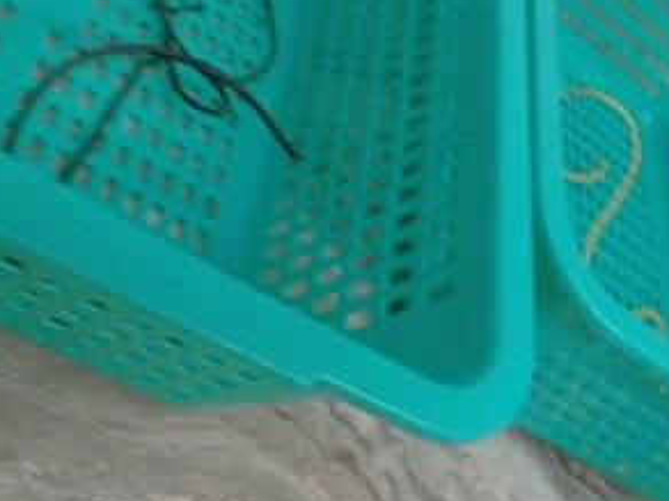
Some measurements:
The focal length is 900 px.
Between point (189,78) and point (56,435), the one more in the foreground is point (56,435).
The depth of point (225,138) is 13.3 in.
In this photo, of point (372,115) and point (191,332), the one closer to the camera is point (191,332).
